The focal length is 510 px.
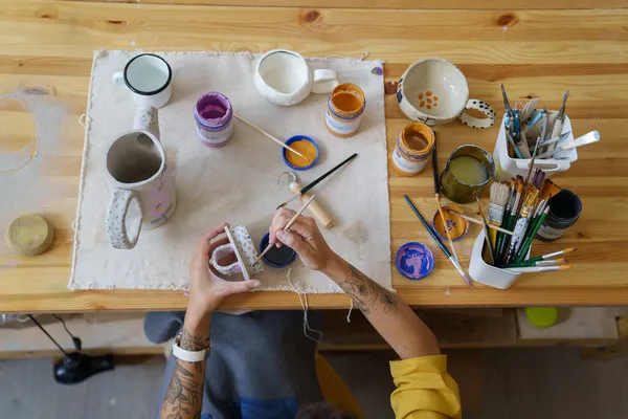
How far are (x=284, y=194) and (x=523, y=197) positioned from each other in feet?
1.45

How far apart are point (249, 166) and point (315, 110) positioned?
0.60 ft

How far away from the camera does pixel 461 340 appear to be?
1.52 meters

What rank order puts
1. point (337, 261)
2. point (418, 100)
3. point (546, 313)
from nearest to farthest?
point (337, 261), point (418, 100), point (546, 313)

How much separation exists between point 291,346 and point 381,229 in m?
0.35

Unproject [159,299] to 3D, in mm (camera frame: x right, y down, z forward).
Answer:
(-283, 164, 933)

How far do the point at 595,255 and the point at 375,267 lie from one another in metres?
0.44

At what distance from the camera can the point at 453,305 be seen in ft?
3.17

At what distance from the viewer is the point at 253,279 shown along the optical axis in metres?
0.94

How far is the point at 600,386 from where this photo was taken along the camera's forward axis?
5.48 ft

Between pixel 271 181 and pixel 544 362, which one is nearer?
pixel 271 181

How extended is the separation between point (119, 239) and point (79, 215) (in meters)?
0.20

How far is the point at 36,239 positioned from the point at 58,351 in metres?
0.64

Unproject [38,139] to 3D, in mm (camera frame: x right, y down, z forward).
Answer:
(-548, -138, 1013)

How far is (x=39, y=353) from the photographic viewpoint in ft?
4.73

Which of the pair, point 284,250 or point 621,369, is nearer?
point 284,250

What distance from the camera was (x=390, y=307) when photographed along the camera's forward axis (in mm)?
926

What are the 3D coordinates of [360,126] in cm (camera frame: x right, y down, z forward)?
(10, -17, 106)

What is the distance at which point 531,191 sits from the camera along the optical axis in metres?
0.90

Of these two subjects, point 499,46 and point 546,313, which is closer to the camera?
point 499,46

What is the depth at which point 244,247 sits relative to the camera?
0.91 meters

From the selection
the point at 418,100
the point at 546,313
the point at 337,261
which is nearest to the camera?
the point at 337,261

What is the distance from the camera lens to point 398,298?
944mm
